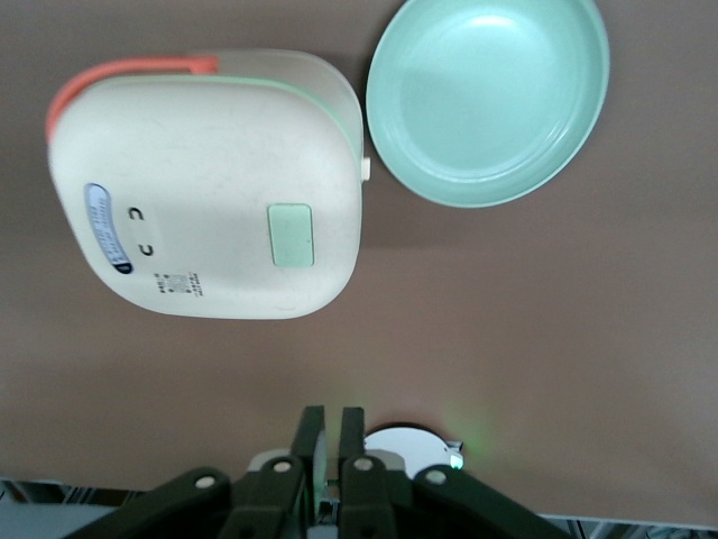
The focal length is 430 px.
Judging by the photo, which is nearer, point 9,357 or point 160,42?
point 160,42

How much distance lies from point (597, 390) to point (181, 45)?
645 millimetres

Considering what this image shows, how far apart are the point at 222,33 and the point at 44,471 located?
84.7 centimetres

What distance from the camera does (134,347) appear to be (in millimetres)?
592

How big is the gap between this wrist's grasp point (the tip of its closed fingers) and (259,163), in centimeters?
14.8

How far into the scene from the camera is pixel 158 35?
0.370 metres

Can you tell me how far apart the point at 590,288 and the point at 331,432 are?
1.417 feet

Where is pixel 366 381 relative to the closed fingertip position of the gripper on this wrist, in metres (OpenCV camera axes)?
(0.013, 0.103, 0.453)

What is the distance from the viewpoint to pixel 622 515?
2.568ft

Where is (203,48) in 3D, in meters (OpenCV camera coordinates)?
(-0.140, -0.194, 0.375)

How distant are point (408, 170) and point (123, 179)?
0.816 feet

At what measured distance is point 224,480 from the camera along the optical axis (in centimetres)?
10.8

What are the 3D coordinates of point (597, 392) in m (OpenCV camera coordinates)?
(0.325, 0.170, 0.598)

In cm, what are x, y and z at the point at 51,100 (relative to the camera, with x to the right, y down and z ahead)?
(-29.8, -16.1, 40.7)

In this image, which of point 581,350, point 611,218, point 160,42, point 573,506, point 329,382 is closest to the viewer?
point 160,42

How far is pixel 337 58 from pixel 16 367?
0.638 metres

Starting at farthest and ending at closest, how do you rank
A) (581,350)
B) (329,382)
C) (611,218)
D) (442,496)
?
(329,382) > (581,350) > (611,218) > (442,496)

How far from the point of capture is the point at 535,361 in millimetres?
570

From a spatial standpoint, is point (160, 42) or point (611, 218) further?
point (611, 218)

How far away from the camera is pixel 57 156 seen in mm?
242

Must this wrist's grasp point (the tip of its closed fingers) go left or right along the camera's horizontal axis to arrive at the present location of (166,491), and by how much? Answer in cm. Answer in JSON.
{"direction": "left", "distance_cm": 3.6}

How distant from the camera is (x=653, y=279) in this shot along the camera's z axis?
0.488 metres

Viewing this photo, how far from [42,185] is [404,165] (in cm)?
38.6

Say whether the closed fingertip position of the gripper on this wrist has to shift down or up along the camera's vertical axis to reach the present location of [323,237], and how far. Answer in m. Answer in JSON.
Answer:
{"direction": "up", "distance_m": 0.073}

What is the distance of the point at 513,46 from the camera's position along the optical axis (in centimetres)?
35.8

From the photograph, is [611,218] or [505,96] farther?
[611,218]

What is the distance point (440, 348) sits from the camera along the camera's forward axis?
565mm
